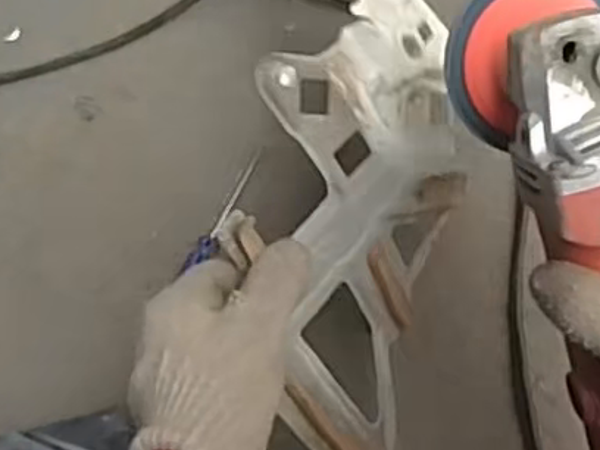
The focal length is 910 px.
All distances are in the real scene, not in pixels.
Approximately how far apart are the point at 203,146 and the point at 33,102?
122 millimetres

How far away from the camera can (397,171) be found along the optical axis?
0.499 metres

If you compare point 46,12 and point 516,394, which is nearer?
point 516,394

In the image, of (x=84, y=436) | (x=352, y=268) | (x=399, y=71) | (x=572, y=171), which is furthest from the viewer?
(x=84, y=436)

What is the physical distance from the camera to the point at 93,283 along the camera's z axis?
0.608m

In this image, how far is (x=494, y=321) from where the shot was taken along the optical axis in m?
0.578

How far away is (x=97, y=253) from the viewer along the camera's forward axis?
61.1cm

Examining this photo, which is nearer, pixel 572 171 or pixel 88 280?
pixel 572 171

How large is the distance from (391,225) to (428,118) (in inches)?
3.58

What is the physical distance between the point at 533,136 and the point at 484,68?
0.207ft

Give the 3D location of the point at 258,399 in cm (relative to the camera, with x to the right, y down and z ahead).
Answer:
(-1.9, 8.0, 42.2)

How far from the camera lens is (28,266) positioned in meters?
0.610

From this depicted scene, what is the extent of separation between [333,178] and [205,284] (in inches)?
3.61

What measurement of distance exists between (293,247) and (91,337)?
0.624ft

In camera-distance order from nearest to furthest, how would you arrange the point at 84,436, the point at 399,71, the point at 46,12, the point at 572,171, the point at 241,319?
the point at 572,171 < the point at 241,319 < the point at 399,71 < the point at 84,436 < the point at 46,12

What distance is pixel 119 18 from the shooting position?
64.4cm

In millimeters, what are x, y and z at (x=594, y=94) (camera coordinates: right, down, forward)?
(125, -55, 375)

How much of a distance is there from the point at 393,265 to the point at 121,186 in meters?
0.208

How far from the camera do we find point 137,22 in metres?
0.643

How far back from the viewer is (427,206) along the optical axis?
1.670 ft

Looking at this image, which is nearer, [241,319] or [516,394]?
[241,319]

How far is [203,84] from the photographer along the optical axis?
24.09 inches

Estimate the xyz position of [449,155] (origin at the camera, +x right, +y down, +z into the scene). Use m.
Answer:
(0.094, -0.044, 0.565)
